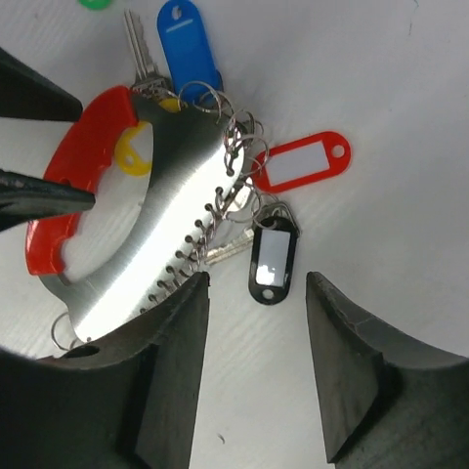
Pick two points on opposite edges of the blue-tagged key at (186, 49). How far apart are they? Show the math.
Actual size ≈ 2.2 cm
Opposite edges: (165, 56), (208, 42)
Size in the image = sqrt((208 - 165)^2 + (56 - 42)^2) = 45 px
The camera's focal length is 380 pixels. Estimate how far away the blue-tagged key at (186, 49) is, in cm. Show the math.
Depth = focal length * actual size / size in the image = 380 * 2.2 / 45 = 18.6 cm
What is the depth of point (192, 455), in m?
0.228
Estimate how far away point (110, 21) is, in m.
0.182
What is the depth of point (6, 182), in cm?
12.8
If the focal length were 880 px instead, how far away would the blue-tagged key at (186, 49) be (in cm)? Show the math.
Depth = focal length * actual size / size in the image = 880 * 2.2 / 45 = 43.0 cm
